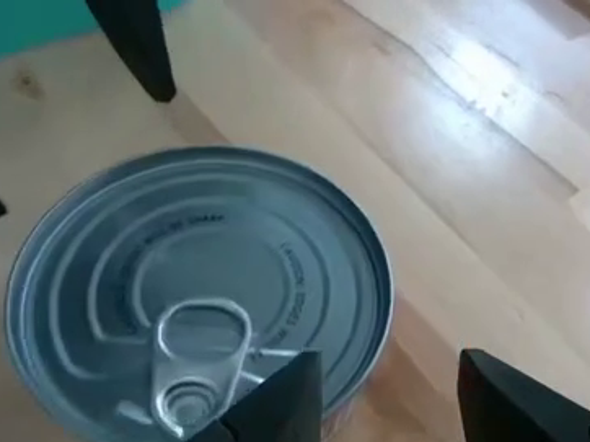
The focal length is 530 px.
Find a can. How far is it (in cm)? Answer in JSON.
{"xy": [202, 222], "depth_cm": 12.6}
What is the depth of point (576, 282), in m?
0.178
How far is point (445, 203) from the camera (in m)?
0.191
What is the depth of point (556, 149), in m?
0.215
